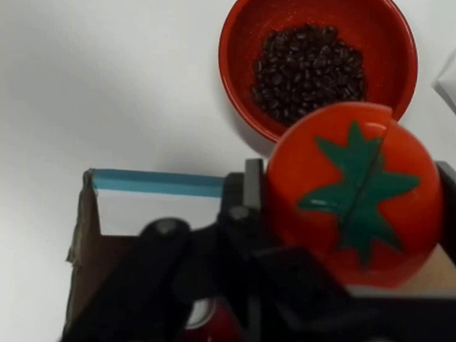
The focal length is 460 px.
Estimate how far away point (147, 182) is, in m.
0.239
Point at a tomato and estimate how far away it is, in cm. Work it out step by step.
Pixel: (353, 182)
Edge pixels: (292, 126), (419, 268)
Size in the image = √((419 − 292)² + (268 − 126)²) = 191 px
Actual size ≈ 6.1 cm
Distance = focal length × actual size ÷ size in the image = 460 × 6.1 ÷ 191 = 14.7 cm
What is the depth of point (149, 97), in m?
0.412
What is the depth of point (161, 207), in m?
0.238
